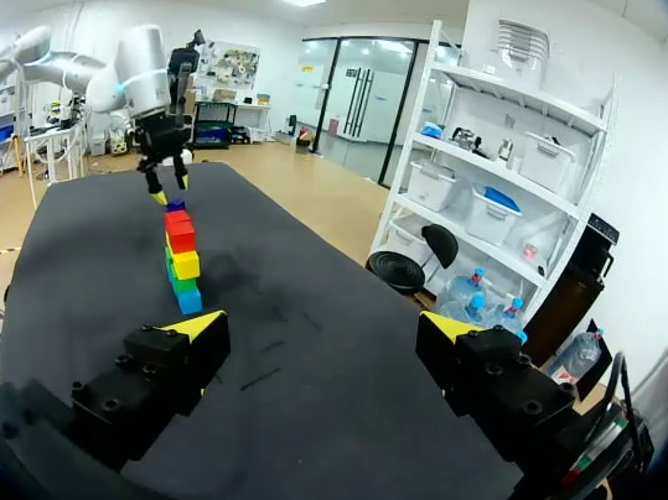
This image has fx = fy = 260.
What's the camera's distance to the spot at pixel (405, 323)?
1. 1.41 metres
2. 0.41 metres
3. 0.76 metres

2

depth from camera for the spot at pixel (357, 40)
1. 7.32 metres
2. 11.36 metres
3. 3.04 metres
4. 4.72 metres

3

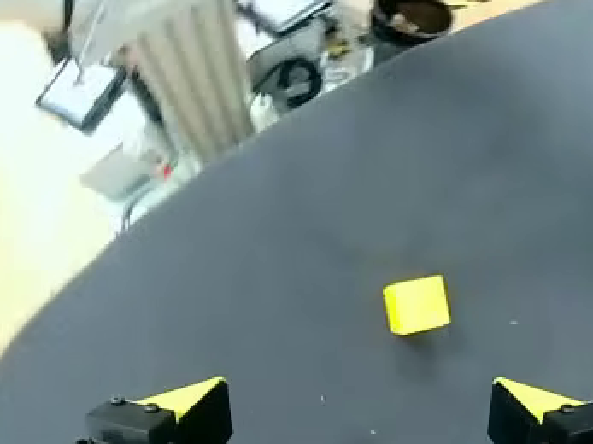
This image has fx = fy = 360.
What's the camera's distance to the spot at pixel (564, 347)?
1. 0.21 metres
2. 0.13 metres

1

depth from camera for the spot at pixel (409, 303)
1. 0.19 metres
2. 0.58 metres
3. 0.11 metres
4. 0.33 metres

1

